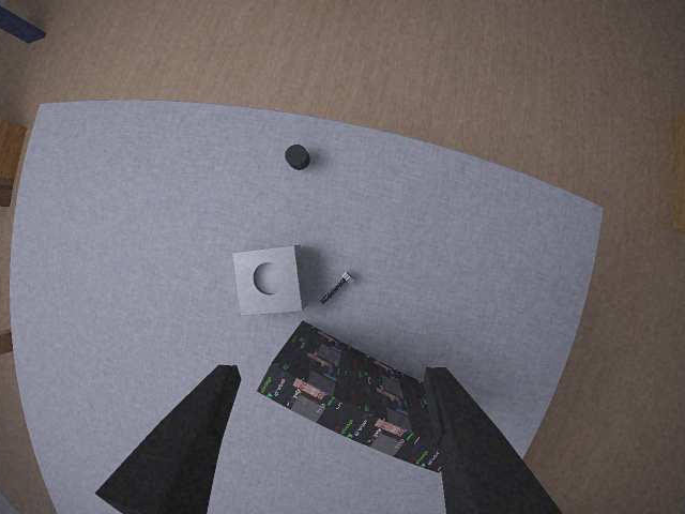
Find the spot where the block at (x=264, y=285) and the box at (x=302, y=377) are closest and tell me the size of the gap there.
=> 1.7 centimetres
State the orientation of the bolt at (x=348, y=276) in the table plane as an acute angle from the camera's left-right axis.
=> 45 deg
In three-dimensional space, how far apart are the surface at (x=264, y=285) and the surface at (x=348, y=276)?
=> 8.8 centimetres
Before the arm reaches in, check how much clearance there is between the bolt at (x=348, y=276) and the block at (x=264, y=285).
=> 1.5 centimetres
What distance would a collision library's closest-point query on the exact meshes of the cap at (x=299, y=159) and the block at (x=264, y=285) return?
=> 8.3 centimetres
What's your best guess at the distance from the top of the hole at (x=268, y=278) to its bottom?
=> 0.8 centimetres
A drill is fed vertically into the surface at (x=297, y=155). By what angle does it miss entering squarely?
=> 0 deg
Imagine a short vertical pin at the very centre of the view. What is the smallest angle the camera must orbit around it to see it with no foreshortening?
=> 86 deg
